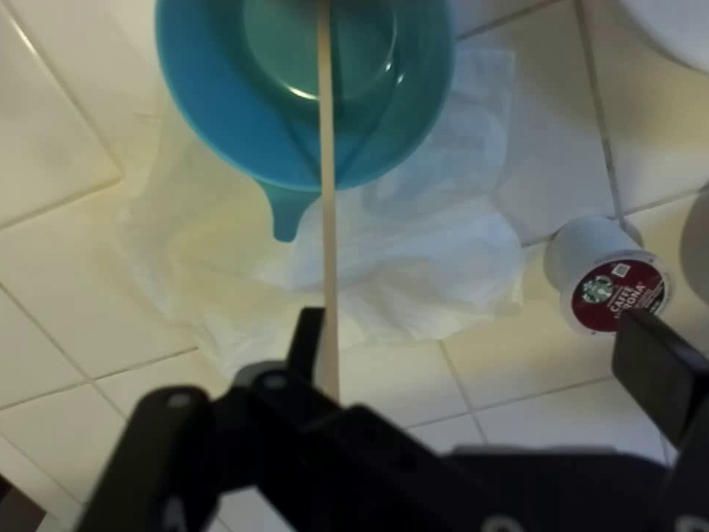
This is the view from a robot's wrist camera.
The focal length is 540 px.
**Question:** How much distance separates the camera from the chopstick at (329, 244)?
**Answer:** roughly 0.195 m

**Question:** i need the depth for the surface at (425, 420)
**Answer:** roughly 0.359 m

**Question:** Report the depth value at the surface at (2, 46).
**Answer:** roughly 0.246 m

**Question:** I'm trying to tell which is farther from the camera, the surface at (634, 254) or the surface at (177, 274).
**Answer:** the surface at (177, 274)

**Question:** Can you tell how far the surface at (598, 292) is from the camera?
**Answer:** roughly 0.240 m

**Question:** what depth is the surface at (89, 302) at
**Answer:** roughly 0.323 m

